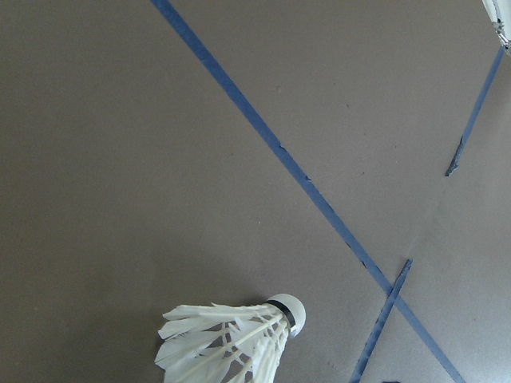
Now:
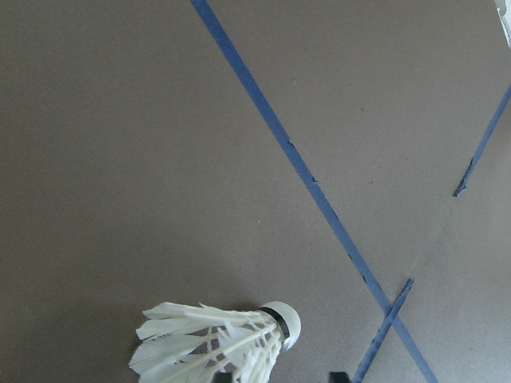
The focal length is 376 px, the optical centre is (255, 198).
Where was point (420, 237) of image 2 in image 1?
[415, 219]
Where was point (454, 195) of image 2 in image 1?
[446, 174]
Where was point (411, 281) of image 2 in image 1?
[410, 261]
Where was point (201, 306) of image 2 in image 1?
[213, 305]
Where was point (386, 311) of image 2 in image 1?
[388, 292]
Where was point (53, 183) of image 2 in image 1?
[72, 211]
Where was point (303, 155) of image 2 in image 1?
[294, 157]
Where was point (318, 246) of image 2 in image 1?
[316, 238]
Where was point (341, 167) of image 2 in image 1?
[332, 163]
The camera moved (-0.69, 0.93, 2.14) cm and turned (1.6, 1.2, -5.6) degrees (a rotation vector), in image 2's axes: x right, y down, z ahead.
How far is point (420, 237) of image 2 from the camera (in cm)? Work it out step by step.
Same point in image 1: (415, 219)
Lens distortion: small
Without the rotation = (415, 219) rotated by (-1.6, -1.2, 5.6) degrees = (403, 244)
Shift in x = 403 − 420 = -17 px
Pixels from centre = 403 − 255 = 148 px
Depth = (focal length × move right − pixels from centre × move ahead) ÷ shift = (376 × (-0.69) − 148 × 2.14) ÷ (-17) = (-259.44 − 316.72) ÷ (-17) = -576.16 ÷ (-17) = 33.9 cm
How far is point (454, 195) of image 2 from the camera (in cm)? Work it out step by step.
Same point in image 1: (446, 174)
Lens distortion: small
Without the rotation = (446, 174) rotated by (-1.6, -1.2, 5.6) degrees = (437, 203)
Shift in x = 437 − 454 = -17 px
Pixels from centre = 437 − 255 = 182 px
Depth = (focal length × move right − pixels from centre × move ahead) ÷ shift = (376 × (-0.69) − 182 × 2.14) ÷ (-17) = (-259.44 − 389.48) ÷ (-17) = -648.92 ÷ (-17) = 38.2 cm
